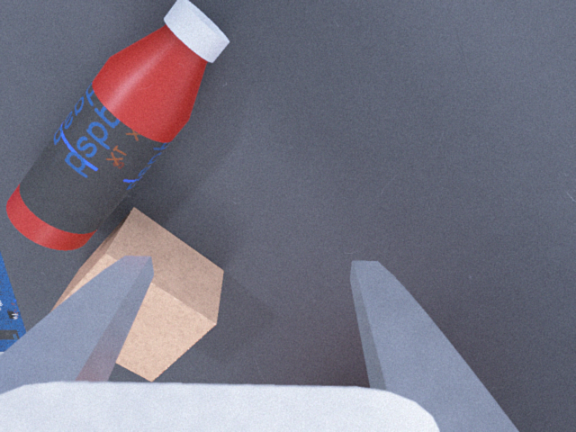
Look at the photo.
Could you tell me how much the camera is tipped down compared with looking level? 62 degrees
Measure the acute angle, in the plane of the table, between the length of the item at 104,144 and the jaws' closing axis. 48 degrees
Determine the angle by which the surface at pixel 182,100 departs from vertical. 38 degrees
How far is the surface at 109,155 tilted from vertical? 79 degrees
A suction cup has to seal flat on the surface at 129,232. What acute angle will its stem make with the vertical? 90 degrees
